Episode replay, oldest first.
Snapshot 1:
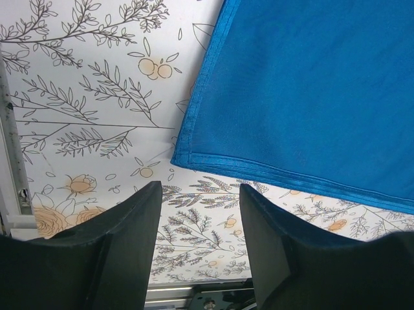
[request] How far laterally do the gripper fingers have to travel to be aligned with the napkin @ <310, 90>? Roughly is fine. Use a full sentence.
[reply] Measured left/right from the fingertips, the napkin @ <310, 90> sits 7 cm right.
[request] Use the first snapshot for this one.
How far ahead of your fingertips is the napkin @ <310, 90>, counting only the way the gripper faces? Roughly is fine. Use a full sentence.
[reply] Projected onto the approach axis, the distance from the fingertips to the napkin @ <310, 90> comes to 6 cm.
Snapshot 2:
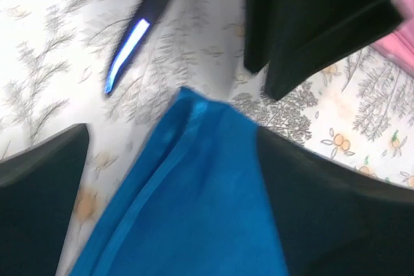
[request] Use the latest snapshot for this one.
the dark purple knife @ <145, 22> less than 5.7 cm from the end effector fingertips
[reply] No.
